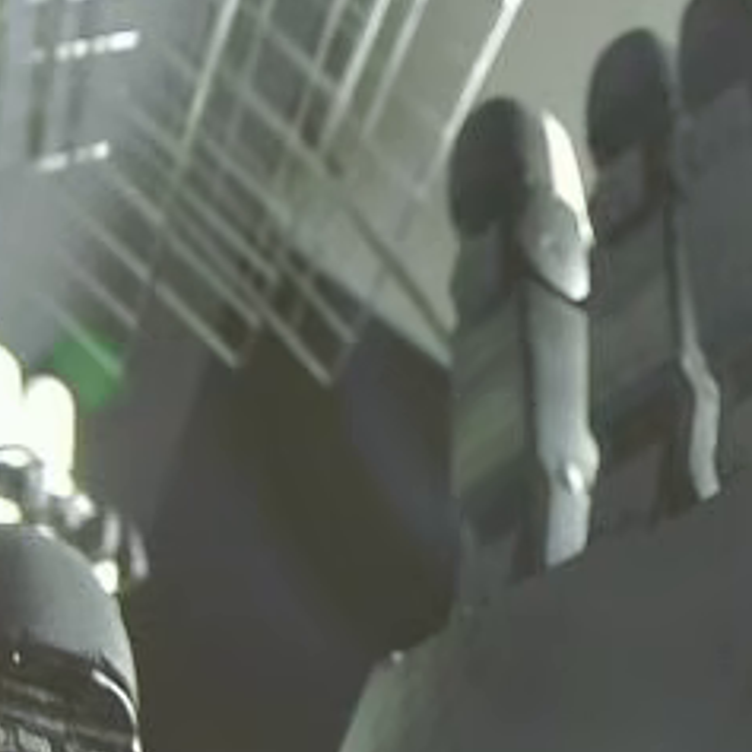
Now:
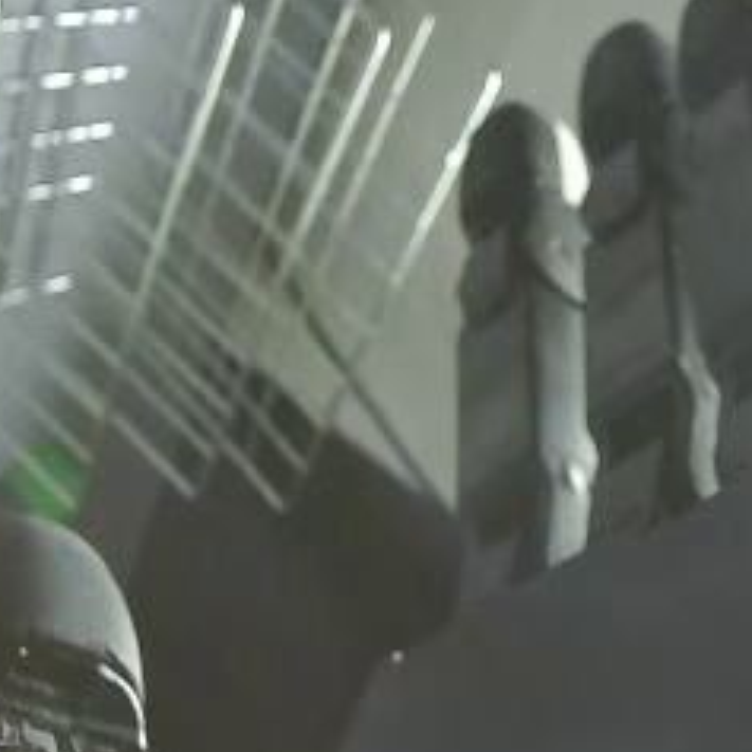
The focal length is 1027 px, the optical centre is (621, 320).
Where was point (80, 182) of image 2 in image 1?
[118, 39]
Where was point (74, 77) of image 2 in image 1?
out of view
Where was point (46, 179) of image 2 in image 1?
[82, 33]
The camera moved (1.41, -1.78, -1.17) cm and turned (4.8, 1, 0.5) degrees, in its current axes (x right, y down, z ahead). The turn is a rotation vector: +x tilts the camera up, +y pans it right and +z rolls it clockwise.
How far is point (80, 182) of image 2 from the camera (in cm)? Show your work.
In image 1: (118, 39)
Lens distortion: small
Without the rotation = (118, 39) rotated by (-4.8, -1, -0.5) degrees = (103, 132)
Disparity in y = 132 - 182 = -50 px
Pixels from centre = 132 - 320 = -188 px
Depth = (focal length * move down - pixels from centre * move ahead) / disparity = (1027 * (-1.78) - (-188) * (-1.17)) / (-50) = (-1828.06 - 219.96) / (-50) = -2048.02 / (-50) = 41.0 cm
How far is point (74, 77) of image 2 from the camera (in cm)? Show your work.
In image 1: out of view, so can't triangulate
Depth ~ 36.0 cm
